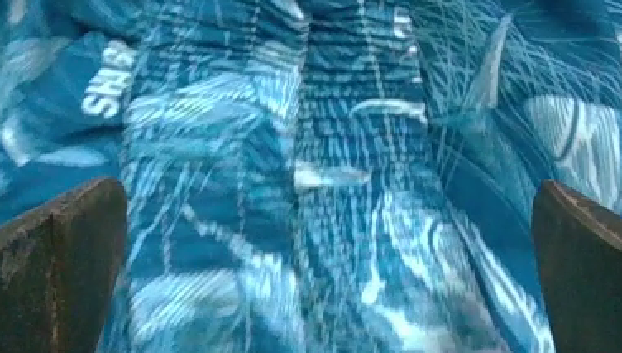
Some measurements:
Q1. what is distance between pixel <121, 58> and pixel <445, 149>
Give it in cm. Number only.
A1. 8.6

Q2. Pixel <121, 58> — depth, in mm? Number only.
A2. 180

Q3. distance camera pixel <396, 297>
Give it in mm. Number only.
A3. 180

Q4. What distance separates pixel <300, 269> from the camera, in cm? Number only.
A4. 18.2

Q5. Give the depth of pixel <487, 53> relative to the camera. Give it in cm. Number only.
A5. 17.7

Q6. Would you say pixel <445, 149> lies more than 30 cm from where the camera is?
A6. no

